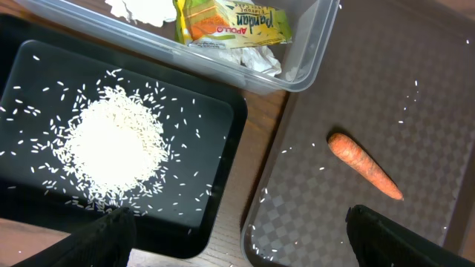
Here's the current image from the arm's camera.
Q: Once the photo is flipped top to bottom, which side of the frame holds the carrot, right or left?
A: right
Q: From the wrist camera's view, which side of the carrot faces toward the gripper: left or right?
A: left
